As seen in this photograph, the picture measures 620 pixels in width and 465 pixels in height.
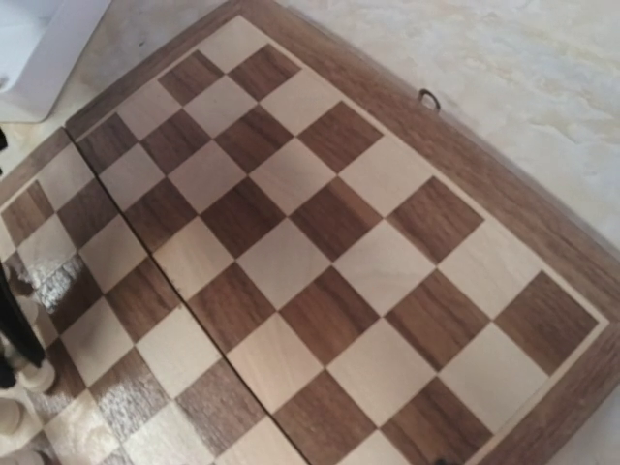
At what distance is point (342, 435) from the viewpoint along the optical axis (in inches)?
6.91

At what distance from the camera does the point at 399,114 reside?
228 millimetres

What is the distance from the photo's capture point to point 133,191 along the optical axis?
0.240m

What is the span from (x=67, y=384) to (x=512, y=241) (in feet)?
0.667

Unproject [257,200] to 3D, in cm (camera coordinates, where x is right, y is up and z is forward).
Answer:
(-2.2, 1.5, 22.4)

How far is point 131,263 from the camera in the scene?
22.3 cm

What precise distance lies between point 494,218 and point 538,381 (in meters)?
0.068

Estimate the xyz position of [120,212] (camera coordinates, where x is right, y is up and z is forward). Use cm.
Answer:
(-9.2, 1.0, 23.6)

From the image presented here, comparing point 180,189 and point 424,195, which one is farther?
point 180,189

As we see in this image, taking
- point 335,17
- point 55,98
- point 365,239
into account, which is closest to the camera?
point 365,239

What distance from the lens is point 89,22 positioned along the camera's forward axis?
335 mm

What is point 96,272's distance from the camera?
0.225m

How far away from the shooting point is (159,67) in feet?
0.898

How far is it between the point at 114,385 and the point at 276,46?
19.1 centimetres

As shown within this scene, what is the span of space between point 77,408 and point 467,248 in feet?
0.593

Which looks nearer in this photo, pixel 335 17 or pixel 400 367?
pixel 400 367

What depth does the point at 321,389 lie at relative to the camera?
0.184 m

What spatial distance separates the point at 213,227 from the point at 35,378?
0.106 meters

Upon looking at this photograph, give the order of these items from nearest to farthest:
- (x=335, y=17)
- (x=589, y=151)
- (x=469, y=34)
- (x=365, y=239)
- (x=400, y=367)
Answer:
(x=400, y=367), (x=365, y=239), (x=589, y=151), (x=469, y=34), (x=335, y=17)

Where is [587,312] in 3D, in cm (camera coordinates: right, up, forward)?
(11.0, -3.1, 17.6)

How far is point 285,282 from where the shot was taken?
0.673 feet

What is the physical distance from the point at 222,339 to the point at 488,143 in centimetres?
16.1

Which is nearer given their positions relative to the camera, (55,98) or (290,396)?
(290,396)
